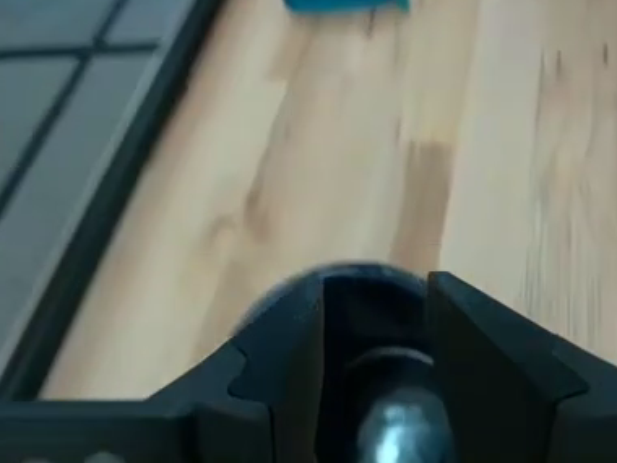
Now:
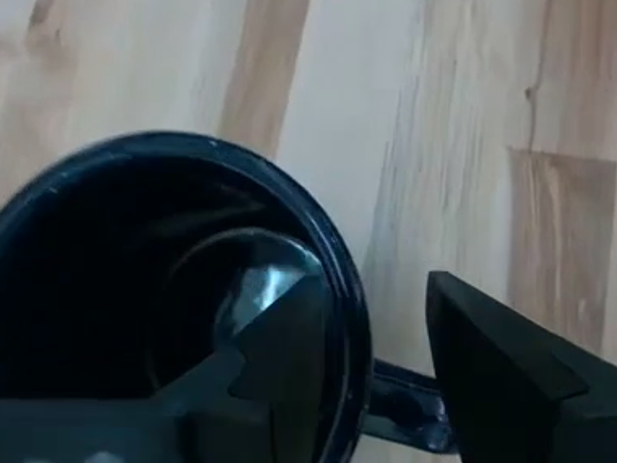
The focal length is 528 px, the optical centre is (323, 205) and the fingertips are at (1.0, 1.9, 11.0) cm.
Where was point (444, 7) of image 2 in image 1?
[556, 188]
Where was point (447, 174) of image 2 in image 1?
[573, 314]
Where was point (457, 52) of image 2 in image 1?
[571, 221]
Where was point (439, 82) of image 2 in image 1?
[558, 243]
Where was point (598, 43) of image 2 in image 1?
out of view
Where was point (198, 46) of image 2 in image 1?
[367, 220]
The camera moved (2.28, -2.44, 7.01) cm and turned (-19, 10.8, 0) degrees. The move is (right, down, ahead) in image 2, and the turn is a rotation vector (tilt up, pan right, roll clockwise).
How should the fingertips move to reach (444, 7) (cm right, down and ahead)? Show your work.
Same point in image 1: (556, 188)
Lens distortion: small, but the point shifts too little to triangulate reliably
Depth ~ 22.2 cm
Right of the camera = (x - centre x) * depth / focal length = (444 - 323) * 22.2 / 528 = 5.1 cm
Down from the camera = (y - centre y) * depth / focal length = (7 - 205) * 22.2 / 528 = -8.3 cm
Offset = (right, down, depth) - fingertips = (5.1, -8.3, 22.2) - (1.0, 1.9, 11.0) = (4.1, -10.2, 11.2) cm
Between the fingers? no
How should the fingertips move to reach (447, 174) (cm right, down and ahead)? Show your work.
Same point in image 1: (573, 314)
Lens distortion: small
With the camera's turn undone = (573, 314) rotated by (19, -10.8, 0) degrees = (457, 135)
Disparity in y = 135 - 174 = -39 px
Pixels from centre = 135 - 205 = -70 px
Depth = (focal length * move down - pixels from centre * move ahead) / disparity = (528 * (-2.44) - (-70) * 7.01) / (-39) = (-1288.32 - (-490.7)) / (-39) = -797.62 / (-39) = 20.5 cm
Right of the camera = (x - centre x) * depth / focal length = (447 - 323) * 20.5 / 528 = 4.8 cm
Down from the camera = (y - centre y) * depth / focal length = (174 - 205) * 20.5 / 528 = -1.2 cm
Offset = (right, down, depth) - fingertips = (4.8, -1.2, 20.5) - (1.0, 1.9, 11.0) = (3.8, -3.1, 9.5) cm
Between the fingers? no
